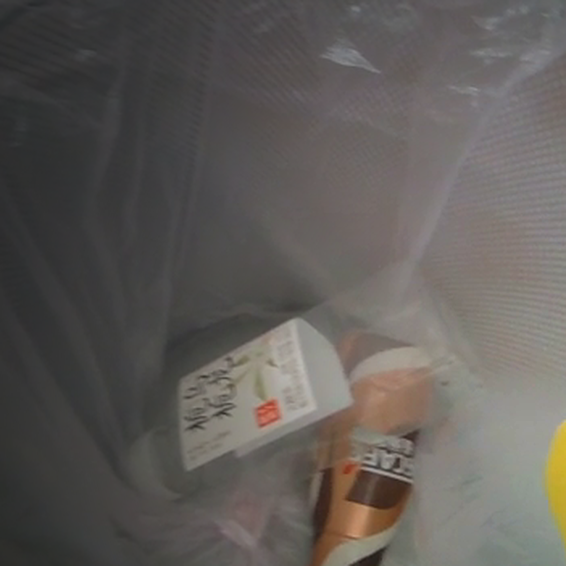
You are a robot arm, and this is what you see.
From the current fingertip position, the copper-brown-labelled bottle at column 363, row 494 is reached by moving 7 cm right, 20 cm down and 16 cm forward.
